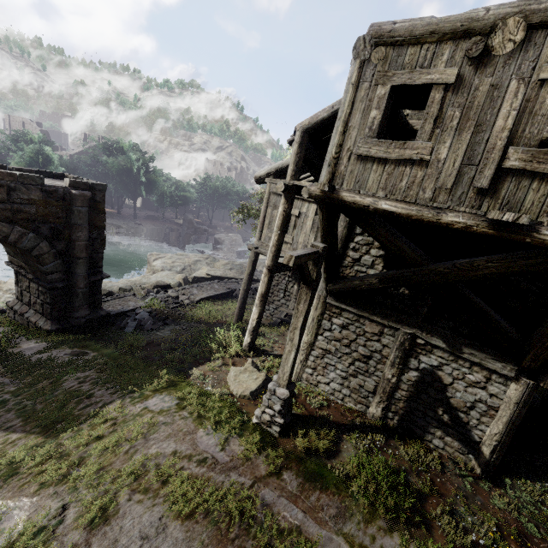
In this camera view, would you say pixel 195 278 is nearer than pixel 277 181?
No

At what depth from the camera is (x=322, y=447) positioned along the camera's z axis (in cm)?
648

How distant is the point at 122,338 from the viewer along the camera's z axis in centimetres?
1122

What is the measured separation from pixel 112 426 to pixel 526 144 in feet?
30.5

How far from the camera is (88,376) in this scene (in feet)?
25.5

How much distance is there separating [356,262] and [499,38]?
195 inches

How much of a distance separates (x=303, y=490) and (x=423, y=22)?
8.63 m

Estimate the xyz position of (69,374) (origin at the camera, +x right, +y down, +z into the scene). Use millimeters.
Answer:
(-5773, 2844, 7746)

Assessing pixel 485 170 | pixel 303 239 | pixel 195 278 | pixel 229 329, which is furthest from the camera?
pixel 195 278

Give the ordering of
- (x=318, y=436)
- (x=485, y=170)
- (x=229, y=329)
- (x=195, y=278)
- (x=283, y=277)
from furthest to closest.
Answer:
(x=195, y=278), (x=283, y=277), (x=229, y=329), (x=318, y=436), (x=485, y=170)

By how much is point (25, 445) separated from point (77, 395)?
4.93ft

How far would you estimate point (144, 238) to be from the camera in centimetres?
4284

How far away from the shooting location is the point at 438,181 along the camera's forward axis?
4645 millimetres

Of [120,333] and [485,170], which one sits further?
[120,333]

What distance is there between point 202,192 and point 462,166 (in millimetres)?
65009

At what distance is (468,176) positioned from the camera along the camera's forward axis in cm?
445

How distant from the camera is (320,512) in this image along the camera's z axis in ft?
16.2

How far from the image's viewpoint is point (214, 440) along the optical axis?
6.07 meters

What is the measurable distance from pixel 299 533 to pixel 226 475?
5.22 ft

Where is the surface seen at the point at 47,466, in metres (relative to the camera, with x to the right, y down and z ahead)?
(-4.16, 3.53, 5.03)

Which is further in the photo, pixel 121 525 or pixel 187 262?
pixel 187 262

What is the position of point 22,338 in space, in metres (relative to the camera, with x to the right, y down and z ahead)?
(-8.86, 2.28, 9.66)

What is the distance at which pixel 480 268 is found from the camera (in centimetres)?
492
